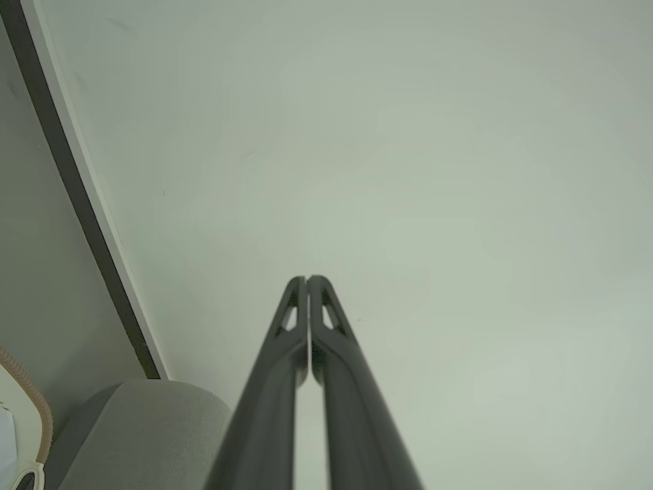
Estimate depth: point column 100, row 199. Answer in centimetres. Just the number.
64
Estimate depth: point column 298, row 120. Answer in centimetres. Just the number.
59
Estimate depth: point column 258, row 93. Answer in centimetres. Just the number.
57
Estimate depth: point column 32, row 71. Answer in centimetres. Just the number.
52
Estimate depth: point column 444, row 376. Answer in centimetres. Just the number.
95
